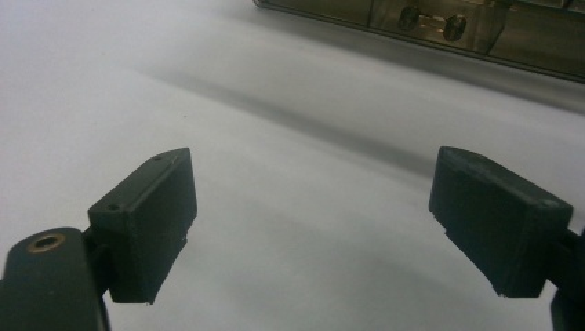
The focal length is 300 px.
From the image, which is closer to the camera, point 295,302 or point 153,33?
point 295,302

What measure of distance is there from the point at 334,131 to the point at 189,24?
13.3 cm

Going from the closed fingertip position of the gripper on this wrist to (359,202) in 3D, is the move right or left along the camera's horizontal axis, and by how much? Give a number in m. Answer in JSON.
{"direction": "right", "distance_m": 0.021}

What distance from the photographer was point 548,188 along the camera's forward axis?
134mm

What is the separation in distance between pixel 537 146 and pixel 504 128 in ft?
0.054

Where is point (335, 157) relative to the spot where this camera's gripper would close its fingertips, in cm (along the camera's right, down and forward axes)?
(1.3, -1.0, 3.4)

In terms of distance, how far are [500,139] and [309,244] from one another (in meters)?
0.110

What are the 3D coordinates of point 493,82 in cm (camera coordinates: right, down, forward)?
(11.5, -4.7, 17.0)

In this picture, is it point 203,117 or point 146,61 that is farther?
point 146,61

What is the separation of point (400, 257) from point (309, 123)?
78 millimetres

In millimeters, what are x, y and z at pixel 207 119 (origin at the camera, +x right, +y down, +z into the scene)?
(-45, -25, 161)

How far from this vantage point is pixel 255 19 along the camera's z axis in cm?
20.7

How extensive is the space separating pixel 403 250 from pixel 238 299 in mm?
69

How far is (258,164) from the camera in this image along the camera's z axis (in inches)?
5.72

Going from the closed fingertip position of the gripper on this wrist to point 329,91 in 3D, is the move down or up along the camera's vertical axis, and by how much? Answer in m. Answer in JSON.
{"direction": "up", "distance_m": 0.048}

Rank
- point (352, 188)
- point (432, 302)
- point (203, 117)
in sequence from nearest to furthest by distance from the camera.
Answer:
point (432, 302) < point (352, 188) < point (203, 117)

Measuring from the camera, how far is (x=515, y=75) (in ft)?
0.565

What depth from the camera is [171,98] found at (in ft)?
0.558

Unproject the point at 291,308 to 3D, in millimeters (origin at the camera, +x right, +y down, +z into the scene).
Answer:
(0, 54, 113)

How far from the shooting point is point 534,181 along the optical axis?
13.7 centimetres

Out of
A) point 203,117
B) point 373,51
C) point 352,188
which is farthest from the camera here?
point 373,51

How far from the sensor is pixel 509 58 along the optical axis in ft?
0.563

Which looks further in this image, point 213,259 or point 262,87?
point 262,87

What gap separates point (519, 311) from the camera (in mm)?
110

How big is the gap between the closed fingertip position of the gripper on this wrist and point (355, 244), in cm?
3.4

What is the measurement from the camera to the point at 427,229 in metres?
0.127

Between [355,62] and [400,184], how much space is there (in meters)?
0.084
